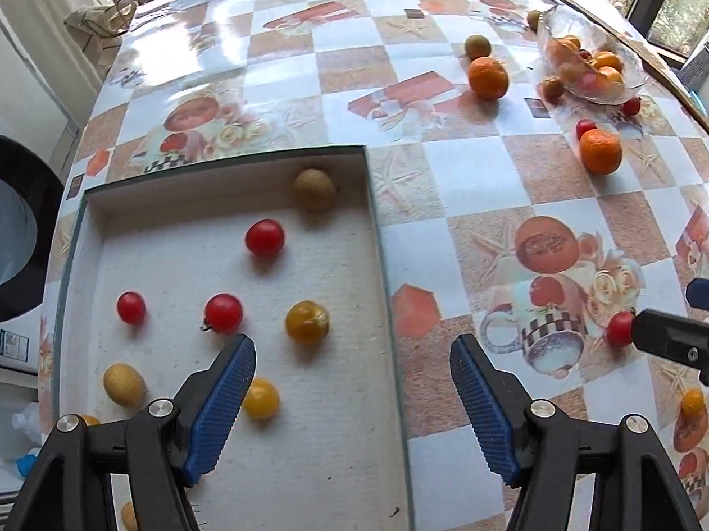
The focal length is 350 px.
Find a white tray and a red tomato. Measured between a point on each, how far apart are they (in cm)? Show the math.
White tray: at (303, 507), depth ≈ 14.6 cm
Red tomato: at (266, 236), depth ≈ 19.2 cm
Difference across the image ≈ 14.7 cm
Depth difference = 19.2 − 14.6 = 4.6 cm
Distance = √(difference across the image² + depth difference²) = √(14.7² + 4.6²) = 15.4 cm
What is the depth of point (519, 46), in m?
0.295
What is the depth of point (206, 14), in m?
0.341
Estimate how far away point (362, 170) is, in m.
0.213
